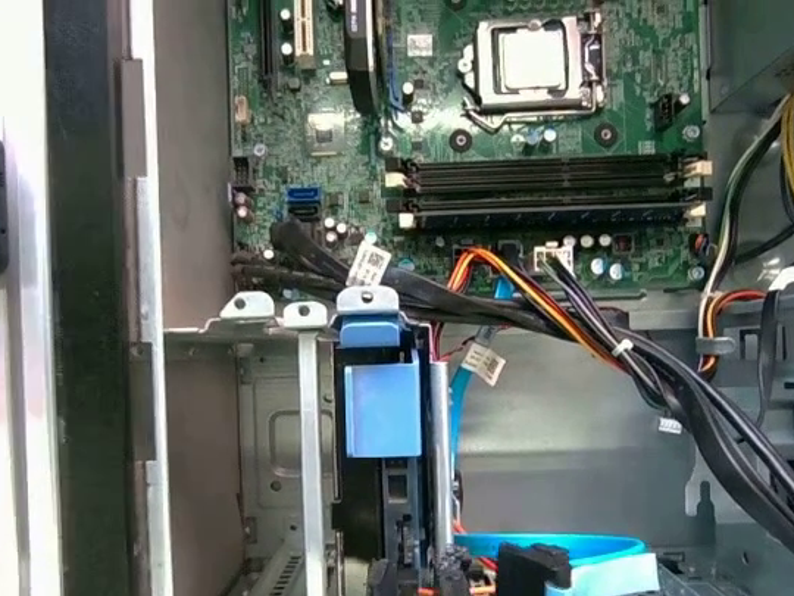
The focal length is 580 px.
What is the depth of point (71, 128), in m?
0.149
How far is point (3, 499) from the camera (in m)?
0.330
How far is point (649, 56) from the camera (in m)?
0.298
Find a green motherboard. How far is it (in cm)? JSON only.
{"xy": [300, 134], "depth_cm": 30.4}
